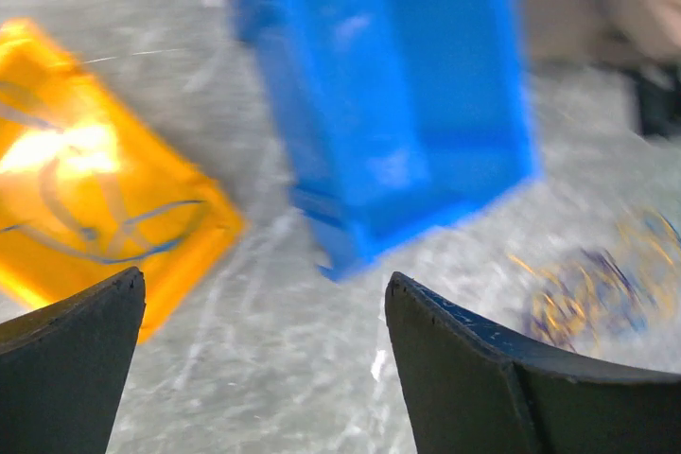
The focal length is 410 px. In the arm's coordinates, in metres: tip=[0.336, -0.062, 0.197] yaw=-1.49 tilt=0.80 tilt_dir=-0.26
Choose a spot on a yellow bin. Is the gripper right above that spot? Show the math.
Yellow bin: pixel (33, 183)
Spot straight below the gripper: (201, 221)
Error right in the image ≈ -0.113 m
Error up in the image ≈ 0.026 m
Image right, in the arm's axes = (cos(yaw), sin(yaw)) = (cos(-1.49), sin(-1.49)) = (0.081, -0.997)
Image up, in the arm's axes = (-sin(yaw), cos(yaw)) = (0.997, 0.081)
Move = error right · image right + error up · image up = -0.113 · (0.081, -0.997) + 0.026 · (0.997, 0.081) = (0.017, 0.115) m
Target = tip + move = (0.336, -0.062) + (0.017, 0.115) = (0.353, 0.053) m
Length of the move = √(0.017² + 0.115²) = 0.116 m
Lined up (within 0.02 m)? 0.116 ≥ 0.02, so no
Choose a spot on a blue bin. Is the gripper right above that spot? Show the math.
Blue bin: pixel (392, 73)
Spot straight below the gripper: (201, 221)
Error right in the image ≈ 0.171 m
Error up in the image ≈ 0.124 m
Image right, in the arm's axes = (cos(yaw), sin(yaw)) = (cos(-1.49), sin(-1.49)) = (0.081, -0.997)
Image up, in the arm's axes = (-sin(yaw), cos(yaw)) = (0.997, 0.081)
Move = error right · image right + error up · image up = 0.171 · (0.081, -0.997) + 0.124 · (0.997, 0.081) = (0.137, -0.160) m
Target = tip + move = (0.336, -0.062) + (0.137, -0.160) = (0.473, -0.222) m
Length of the move = √(0.137² + (-0.160)²) = 0.211 m
Lined up (within 0.02 m)? 0.211 ≥ 0.02, so no
